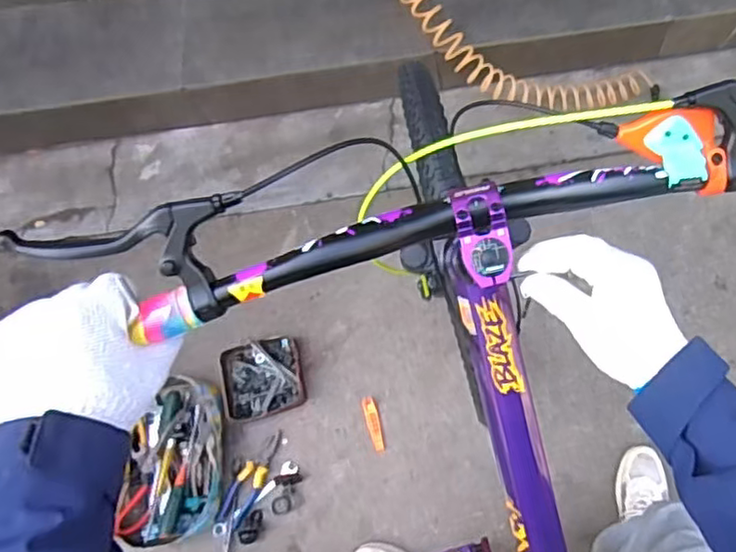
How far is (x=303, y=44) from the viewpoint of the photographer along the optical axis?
151.0 centimetres

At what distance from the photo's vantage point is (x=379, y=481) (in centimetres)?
137.9

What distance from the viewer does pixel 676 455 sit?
45.5cm

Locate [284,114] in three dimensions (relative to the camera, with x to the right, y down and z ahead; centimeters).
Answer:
(-19.6, -41.7, 169.5)

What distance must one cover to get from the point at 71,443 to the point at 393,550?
989 millimetres

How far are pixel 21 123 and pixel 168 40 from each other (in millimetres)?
378

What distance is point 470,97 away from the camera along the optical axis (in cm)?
154.4

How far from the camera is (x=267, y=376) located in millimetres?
1456

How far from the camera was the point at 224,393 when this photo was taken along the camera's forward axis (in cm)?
145.7

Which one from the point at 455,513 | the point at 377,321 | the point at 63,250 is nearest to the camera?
the point at 63,250

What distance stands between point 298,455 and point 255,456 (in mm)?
82

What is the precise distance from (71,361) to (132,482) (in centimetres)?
104.1

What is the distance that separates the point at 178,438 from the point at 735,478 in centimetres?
120.1

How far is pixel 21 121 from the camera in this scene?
1.641 m

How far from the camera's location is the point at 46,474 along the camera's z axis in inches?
17.15

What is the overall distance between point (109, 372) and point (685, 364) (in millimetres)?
401

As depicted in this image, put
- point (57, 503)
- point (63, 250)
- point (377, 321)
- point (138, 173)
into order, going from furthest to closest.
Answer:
1. point (138, 173)
2. point (377, 321)
3. point (63, 250)
4. point (57, 503)

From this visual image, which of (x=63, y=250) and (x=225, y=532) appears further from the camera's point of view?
(x=225, y=532)

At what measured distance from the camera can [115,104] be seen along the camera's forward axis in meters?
1.599

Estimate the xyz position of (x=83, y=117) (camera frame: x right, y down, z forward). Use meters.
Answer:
(-0.628, -0.376, 1.638)

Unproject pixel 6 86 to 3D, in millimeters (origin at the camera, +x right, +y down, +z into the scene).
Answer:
(-787, -440, 1640)

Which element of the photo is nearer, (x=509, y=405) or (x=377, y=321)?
(x=509, y=405)

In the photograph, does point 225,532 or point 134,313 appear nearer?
point 134,313
